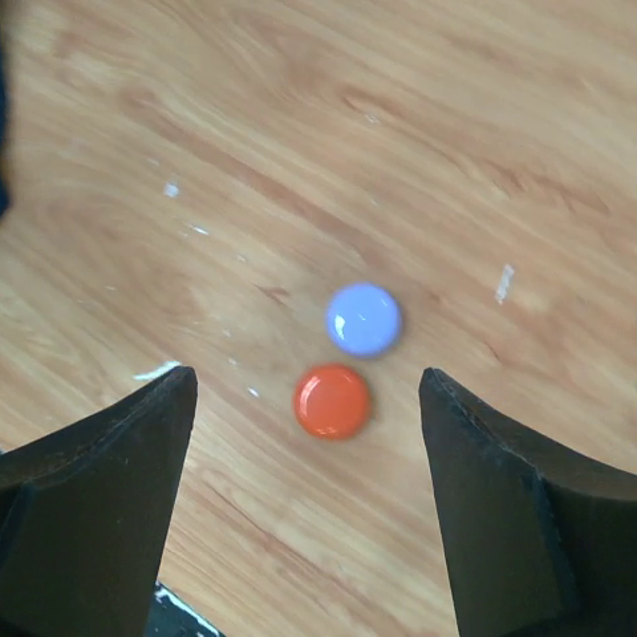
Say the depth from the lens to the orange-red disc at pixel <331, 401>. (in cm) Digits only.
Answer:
33.0
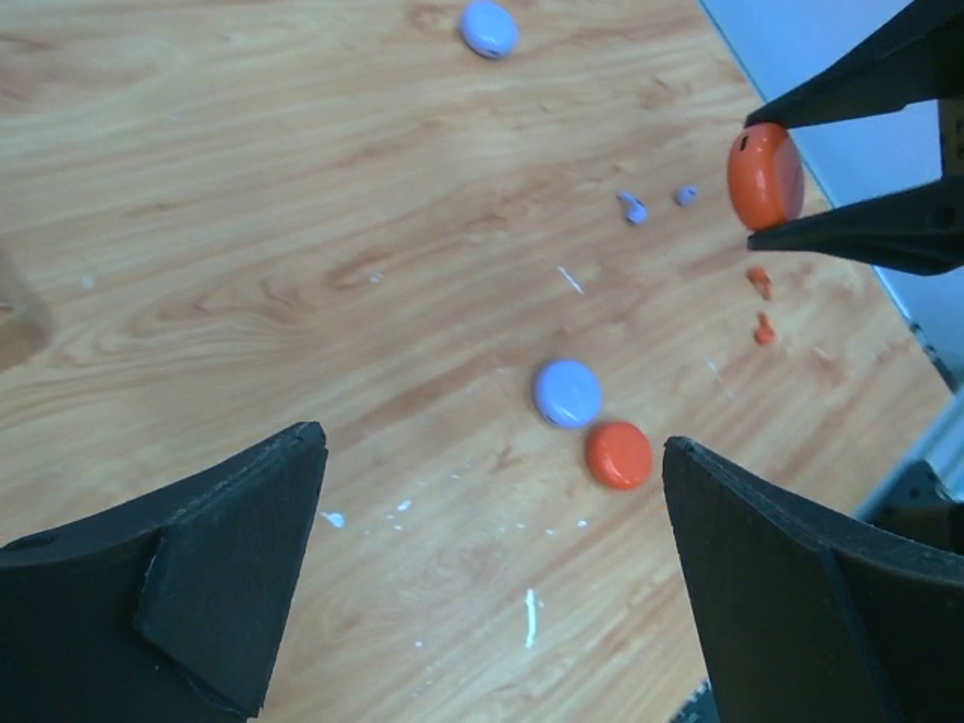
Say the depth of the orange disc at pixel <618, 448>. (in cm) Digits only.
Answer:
41.0
